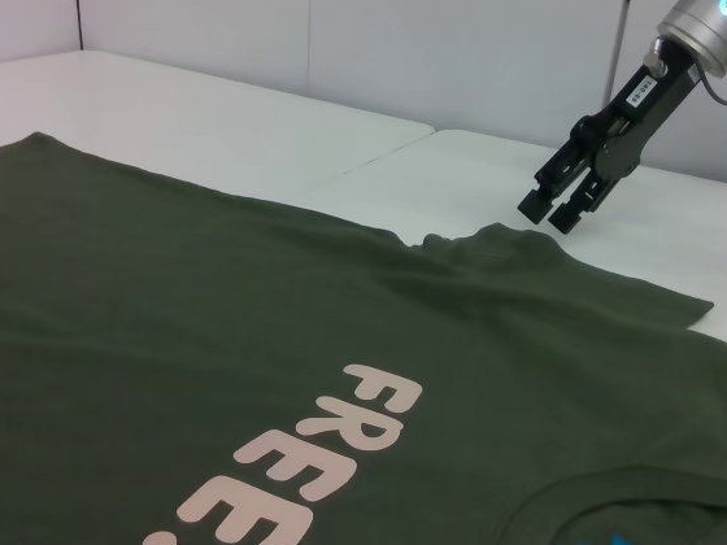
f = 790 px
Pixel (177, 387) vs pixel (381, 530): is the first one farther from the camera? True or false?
true

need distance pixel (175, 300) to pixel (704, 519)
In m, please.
approx. 0.32m

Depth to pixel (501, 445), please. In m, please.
approx. 0.38m

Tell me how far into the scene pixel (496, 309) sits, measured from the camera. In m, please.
approx. 0.50m

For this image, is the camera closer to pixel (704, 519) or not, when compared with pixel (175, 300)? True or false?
true

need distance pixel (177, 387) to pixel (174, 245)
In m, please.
approx. 0.18m

